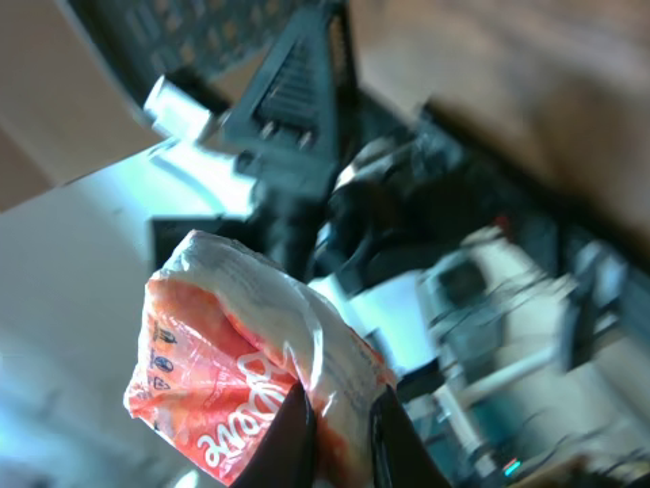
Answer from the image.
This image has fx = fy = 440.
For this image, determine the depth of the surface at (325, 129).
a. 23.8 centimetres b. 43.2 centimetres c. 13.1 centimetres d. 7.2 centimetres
a.
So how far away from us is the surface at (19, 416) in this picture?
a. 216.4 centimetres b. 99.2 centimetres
a.
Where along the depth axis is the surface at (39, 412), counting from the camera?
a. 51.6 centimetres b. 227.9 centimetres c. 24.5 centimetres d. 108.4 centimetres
b.
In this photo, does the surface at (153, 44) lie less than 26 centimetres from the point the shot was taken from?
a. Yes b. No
b.
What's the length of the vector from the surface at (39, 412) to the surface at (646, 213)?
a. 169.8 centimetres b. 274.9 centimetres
b.
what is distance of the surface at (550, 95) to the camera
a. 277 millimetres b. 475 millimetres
a.
